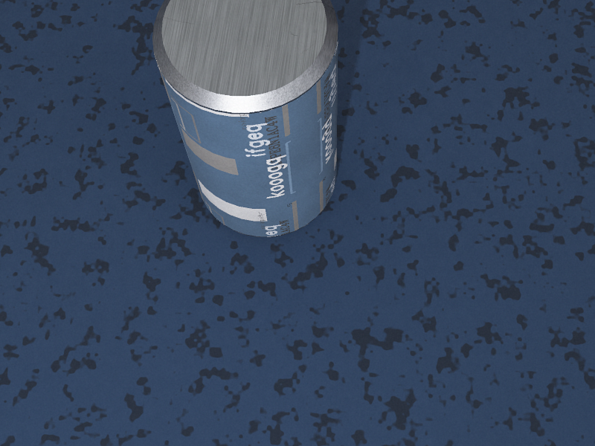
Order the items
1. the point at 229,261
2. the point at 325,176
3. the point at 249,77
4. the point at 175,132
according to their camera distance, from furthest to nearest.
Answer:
the point at 175,132 > the point at 229,261 > the point at 325,176 > the point at 249,77

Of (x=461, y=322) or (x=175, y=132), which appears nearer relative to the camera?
(x=461, y=322)

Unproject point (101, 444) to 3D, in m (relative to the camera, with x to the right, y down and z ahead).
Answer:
(-0.084, 0.094, 0.369)

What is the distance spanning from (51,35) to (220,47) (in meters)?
0.187

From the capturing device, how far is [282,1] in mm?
307

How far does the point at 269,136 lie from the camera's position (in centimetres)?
31.2

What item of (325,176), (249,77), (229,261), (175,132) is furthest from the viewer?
(175,132)

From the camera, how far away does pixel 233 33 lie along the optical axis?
0.302 m

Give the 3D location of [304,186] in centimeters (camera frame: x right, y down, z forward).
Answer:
(0.3, -1.5, 36.2)

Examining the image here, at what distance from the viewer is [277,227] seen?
0.390m

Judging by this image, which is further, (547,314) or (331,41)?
(547,314)

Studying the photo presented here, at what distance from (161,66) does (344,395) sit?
0.533 ft

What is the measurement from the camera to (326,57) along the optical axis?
30.0cm

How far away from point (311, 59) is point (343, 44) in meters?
0.152

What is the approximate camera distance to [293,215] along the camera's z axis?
38.2cm

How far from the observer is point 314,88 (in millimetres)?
301

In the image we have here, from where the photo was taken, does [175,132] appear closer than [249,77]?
No

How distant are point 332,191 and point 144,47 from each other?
13.0 centimetres

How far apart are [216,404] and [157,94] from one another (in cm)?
16.0

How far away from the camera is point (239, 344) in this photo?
0.384 metres

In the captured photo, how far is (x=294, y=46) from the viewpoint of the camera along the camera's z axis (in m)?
0.299

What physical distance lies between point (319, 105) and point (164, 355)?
14.0 cm

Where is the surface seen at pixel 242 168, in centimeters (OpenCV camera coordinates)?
(-2.1, -2.1, 33.4)
